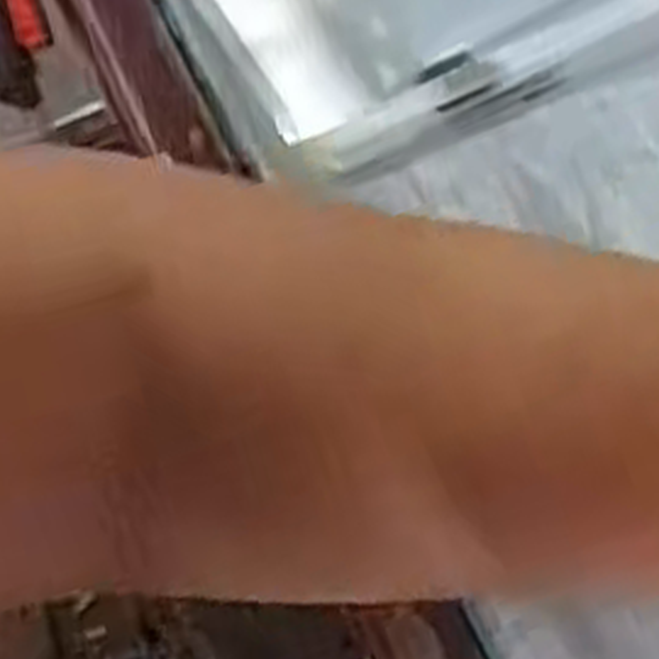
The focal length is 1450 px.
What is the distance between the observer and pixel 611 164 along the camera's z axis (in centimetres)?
37.8

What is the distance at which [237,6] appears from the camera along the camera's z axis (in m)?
0.413

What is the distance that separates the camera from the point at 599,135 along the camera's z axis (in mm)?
384

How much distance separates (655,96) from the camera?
389 mm

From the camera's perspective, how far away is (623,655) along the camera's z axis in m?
0.304

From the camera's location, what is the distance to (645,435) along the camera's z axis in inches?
9.74
